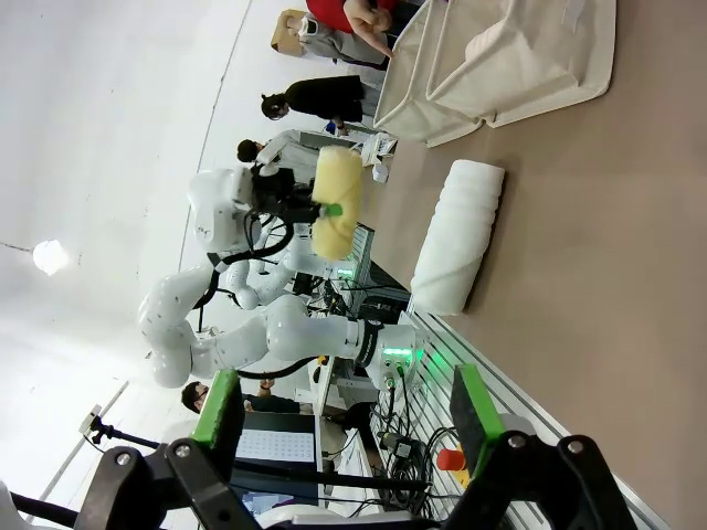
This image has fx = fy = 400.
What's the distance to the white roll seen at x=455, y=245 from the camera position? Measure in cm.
51 cm
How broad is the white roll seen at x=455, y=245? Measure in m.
0.08 m
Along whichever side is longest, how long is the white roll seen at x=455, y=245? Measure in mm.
211 mm
